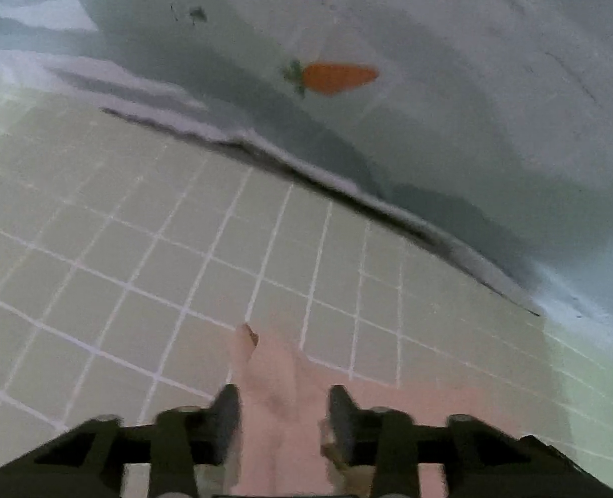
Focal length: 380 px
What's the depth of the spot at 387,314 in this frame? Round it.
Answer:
Approximately 0.26 m.
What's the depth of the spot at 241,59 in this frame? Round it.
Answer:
Approximately 0.29 m.
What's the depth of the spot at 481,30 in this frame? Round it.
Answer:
Approximately 0.23 m.
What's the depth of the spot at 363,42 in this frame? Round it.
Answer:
Approximately 0.26 m.
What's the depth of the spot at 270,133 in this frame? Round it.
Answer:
Approximately 0.34 m.
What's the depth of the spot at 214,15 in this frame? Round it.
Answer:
Approximately 0.27 m.
